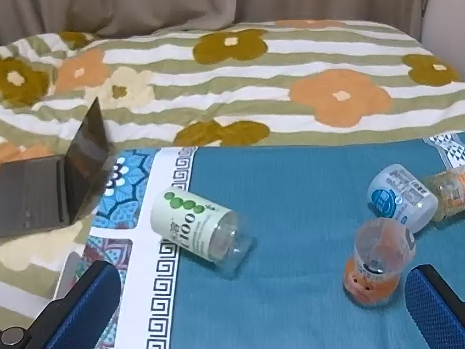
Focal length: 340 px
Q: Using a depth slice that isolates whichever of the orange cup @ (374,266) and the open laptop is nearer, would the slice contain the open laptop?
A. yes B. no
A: B
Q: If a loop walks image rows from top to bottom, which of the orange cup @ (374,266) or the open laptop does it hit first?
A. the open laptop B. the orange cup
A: A
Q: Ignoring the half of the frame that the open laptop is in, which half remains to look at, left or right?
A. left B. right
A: B
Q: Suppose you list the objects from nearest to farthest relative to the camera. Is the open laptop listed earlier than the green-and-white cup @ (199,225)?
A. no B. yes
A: A
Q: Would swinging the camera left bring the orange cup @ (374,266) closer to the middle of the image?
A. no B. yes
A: A
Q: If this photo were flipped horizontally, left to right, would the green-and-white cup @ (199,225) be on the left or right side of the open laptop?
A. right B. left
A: B
